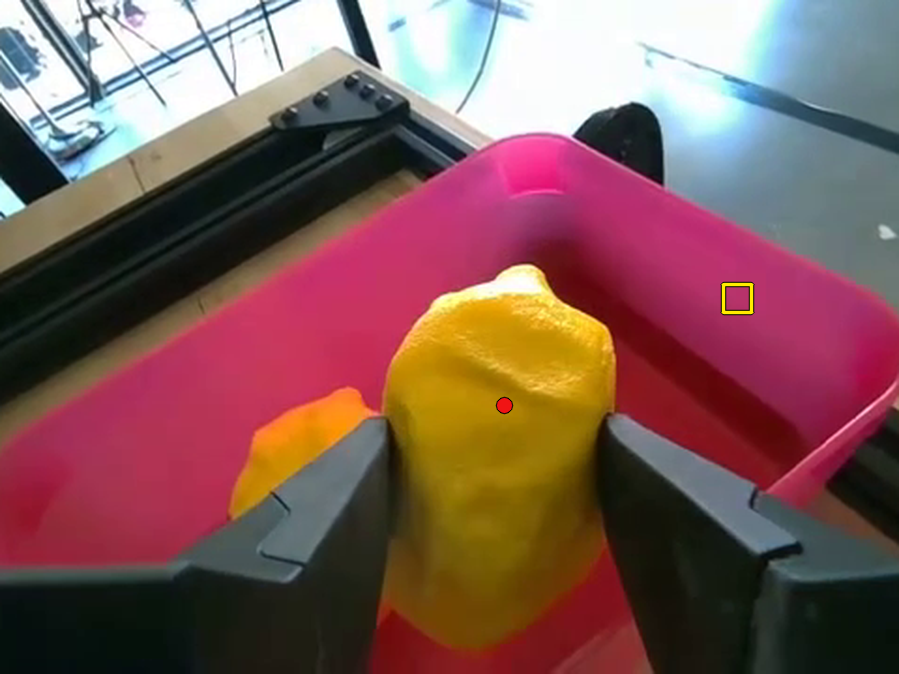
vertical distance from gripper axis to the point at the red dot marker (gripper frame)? 1.1 cm up
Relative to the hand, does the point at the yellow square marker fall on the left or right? right
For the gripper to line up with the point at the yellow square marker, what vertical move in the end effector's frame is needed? 1.4 cm up
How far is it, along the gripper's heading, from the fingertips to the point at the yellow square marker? ~4.4 cm
